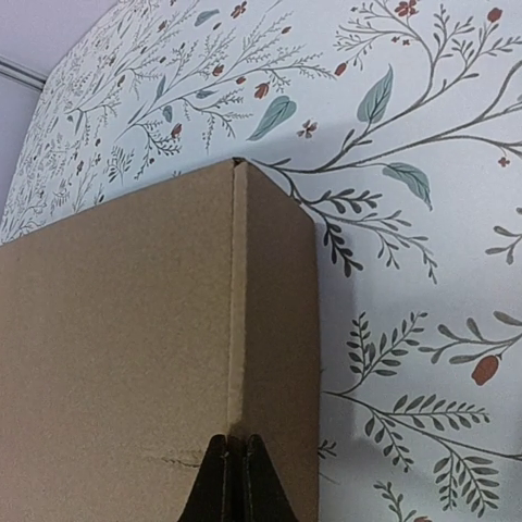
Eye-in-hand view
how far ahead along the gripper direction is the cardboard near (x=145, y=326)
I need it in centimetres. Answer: I'd say 3.8 centimeters.
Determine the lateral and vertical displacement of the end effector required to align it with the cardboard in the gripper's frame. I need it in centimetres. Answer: Move 3.0 centimeters left and 1.6 centimeters up to align with the cardboard.
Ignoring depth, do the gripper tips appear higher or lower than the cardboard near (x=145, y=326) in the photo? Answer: The gripper tips are lower in the photo.
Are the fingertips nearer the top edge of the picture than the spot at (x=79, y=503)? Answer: Yes.
